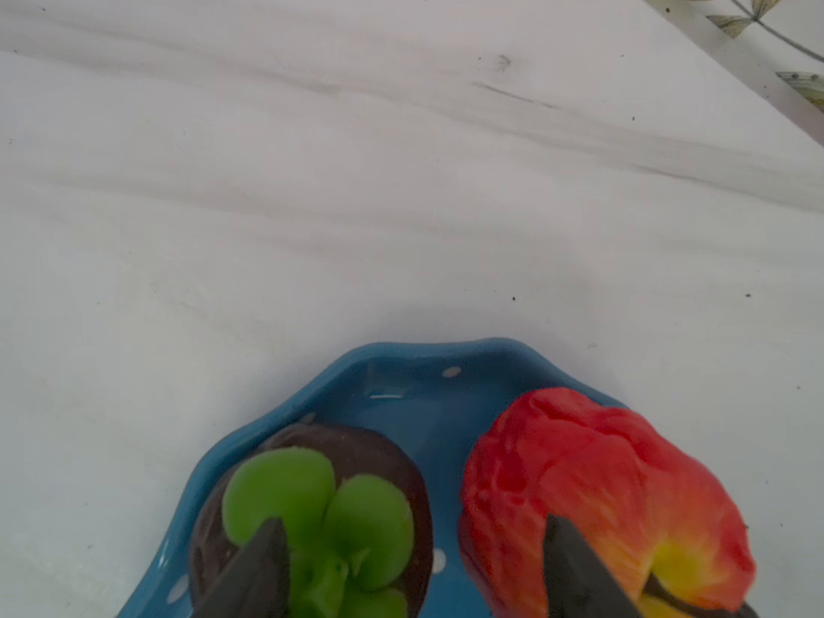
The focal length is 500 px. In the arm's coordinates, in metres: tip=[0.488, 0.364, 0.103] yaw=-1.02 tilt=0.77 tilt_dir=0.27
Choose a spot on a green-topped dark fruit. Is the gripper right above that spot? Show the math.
Green-topped dark fruit: pixel (357, 516)
Spot straight below the gripper: (400, 540)
Offset right in the image ≈ -0.009 m
Offset up in the image ≈ 0.004 m
Image right, in the arm's axes = (cos(yaw), sin(yaw)) = (cos(-1.02), sin(-1.02)) = (0.523, -0.852)
Image up, in the arm's axes = (-sin(yaw), cos(yaw)) = (0.852, 0.523)
Move = offset right × image right + offset up × image up = -0.009 × (0.523, -0.852) + 0.004 × (0.852, 0.523) = (-0.001, 0.010) m
Goal = tip + move = (0.488, 0.364) + (-0.001, 0.010) = (0.487, 0.374) m
Distance to move = √((-0.001)² + 0.010²) = 0.010 m
Lined up (within 0.02 m)? 0.010 < 0.02, so yes
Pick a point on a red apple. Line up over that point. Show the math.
Red apple: pixel (608, 509)
Spot straight below the gripper: (400, 540)
Offset right in the image ≈ 0.048 m
Offset up in the image ≈ 0.005 m
Image right, in the arm's axes = (cos(yaw), sin(yaw)) = (cos(-1.02), sin(-1.02)) = (0.523, -0.852)
Image up, in the arm's axes = (-sin(yaw), cos(yaw)) = (0.852, 0.523)
Move = offset right × image right + offset up × image up = 0.048 × (0.523, -0.852) + 0.005 × (0.852, 0.523) = (0.029, -0.038) m
Goal = tip + move = (0.488, 0.364) + (0.029, -0.038) = (0.517, 0.326) m
Distance to move = √(0.029² + (-0.038)²) = 0.048 m
Already lined up (within 0.02 m)? 0.048 ≥ 0.02, so no
